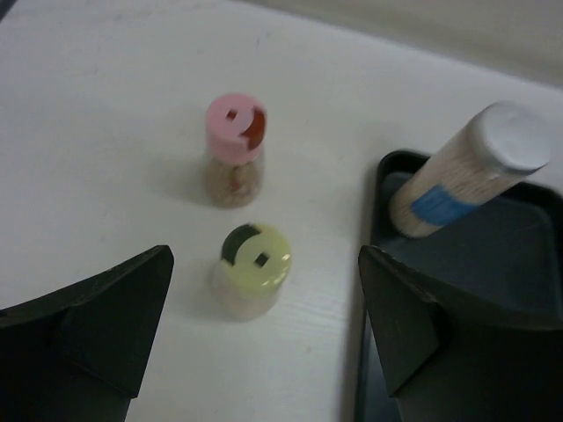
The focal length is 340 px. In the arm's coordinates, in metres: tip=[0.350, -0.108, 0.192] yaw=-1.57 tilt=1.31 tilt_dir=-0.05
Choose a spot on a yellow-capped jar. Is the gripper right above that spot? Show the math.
Yellow-capped jar: at (254, 264)
Going straight down, the gripper lands at: (246, 290)
Gap right in the image ≈ 0.004 m
Gap up in the image ≈ 0.016 m
Image right, in the arm's axes = (cos(yaw), sin(yaw)) = (cos(-1.57), sin(-1.57)) = (0.001, -1.000)
Image up, in the arm's axes = (-sin(yaw), cos(yaw)) = (1.000, 0.001)
Move = gap right * image right + gap up * image up = 0.004 * (0.001, -1.000) + 0.016 * (1.000, 0.001) = (0.016, -0.004) m
New position = tip + move = (0.350, -0.108) + (0.016, -0.004) = (0.366, -0.112) m
Length of the move = sqrt(0.016^2 + (-0.004)^2) = 0.016 m
Lined up (within 0.02 m)? 0.016 < 0.02, so yes
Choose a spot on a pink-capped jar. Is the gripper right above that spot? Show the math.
Pink-capped jar: at (235, 148)
Going straight down, the gripper lands at: (246, 290)
Gap right in the image ≈ -0.012 m
Gap up in the image ≈ 0.108 m
Image right, in the arm's axes = (cos(yaw), sin(yaw)) = (cos(-1.57), sin(-1.57)) = (0.001, -1.000)
Image up, in the arm's axes = (-sin(yaw), cos(yaw)) = (1.000, 0.001)
Move = gap right * image right + gap up * image up = -0.012 * (0.001, -1.000) + 0.108 * (1.000, 0.001) = (0.108, 0.012) m
New position = tip + move = (0.350, -0.108) + (0.108, 0.012) = (0.458, -0.096) m
Length of the move = sqrt(0.108^2 + 0.012^2) = 0.109 m
Lined up (within 0.02 m)? 0.109 >= 0.02, so no
